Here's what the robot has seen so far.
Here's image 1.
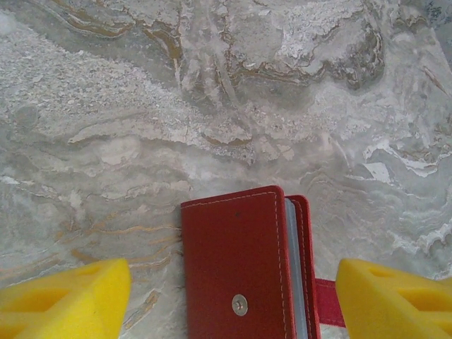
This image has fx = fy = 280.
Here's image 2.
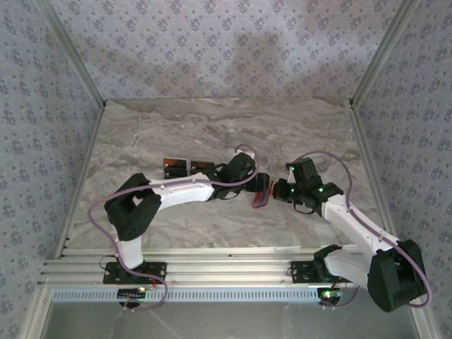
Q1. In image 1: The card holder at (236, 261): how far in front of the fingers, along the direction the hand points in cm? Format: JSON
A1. {"result_cm": 3.2}

